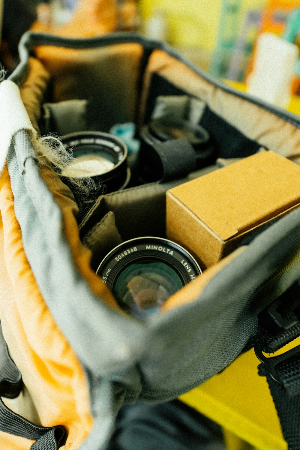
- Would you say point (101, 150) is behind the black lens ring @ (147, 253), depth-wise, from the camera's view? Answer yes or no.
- yes
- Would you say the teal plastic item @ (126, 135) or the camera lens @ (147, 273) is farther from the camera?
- the teal plastic item
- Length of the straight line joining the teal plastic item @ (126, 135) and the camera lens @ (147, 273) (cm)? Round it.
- 18 cm
